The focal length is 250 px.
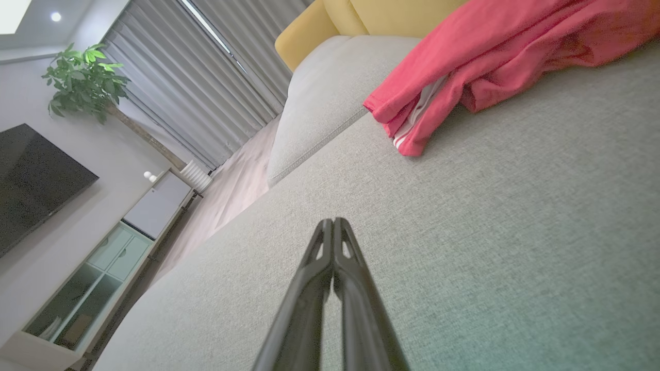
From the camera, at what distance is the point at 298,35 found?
2.343 m

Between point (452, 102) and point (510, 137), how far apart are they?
52mm

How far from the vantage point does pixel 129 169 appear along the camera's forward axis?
278.3 centimetres

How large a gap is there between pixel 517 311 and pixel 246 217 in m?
0.381

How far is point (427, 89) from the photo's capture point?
227mm

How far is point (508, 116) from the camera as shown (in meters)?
0.197

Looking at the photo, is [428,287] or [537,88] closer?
[428,287]

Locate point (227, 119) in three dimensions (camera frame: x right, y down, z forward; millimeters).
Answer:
(-1481, -1242, 3638)

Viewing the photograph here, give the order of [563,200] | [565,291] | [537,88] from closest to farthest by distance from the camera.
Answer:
[565,291] → [563,200] → [537,88]

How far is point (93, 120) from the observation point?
2709 millimetres

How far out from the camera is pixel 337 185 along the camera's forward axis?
28.7 cm

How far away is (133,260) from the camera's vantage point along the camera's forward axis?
199.4 centimetres

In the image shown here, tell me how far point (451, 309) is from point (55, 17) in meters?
4.302

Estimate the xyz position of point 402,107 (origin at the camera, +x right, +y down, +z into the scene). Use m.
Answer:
(0.065, -0.089, 0.230)

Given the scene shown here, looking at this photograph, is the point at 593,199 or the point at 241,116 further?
the point at 241,116

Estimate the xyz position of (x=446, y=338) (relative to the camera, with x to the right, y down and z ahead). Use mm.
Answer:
(61, 70, 132)

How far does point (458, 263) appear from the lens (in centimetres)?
15.1

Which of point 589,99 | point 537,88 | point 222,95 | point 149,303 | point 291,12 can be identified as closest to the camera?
point 589,99

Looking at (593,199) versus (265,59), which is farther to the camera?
(265,59)

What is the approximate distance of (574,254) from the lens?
11.9cm

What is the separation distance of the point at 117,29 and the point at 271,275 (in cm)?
428.4

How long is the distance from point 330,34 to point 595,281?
9.023 ft

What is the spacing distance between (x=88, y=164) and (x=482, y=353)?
11.216ft
